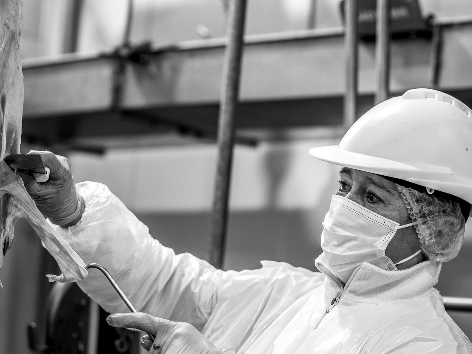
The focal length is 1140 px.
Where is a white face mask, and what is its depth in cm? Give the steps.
Location: (356, 238)
Endpoints: (323, 221), (404, 262)
Span in the image = sqrt((404 - 323)^2 + (262 - 221)^2) = 91 px
Real span ≈ 14.0 cm
Depth = focal length * real span / span in the image = 1140 * 14.0 / 91 = 175.4 cm
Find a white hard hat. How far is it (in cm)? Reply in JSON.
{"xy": [424, 148], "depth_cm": 173.2}
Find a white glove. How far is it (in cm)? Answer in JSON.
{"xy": [175, 351], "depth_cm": 153.9}
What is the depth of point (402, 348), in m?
1.661
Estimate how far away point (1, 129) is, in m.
1.566
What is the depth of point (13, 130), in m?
1.597
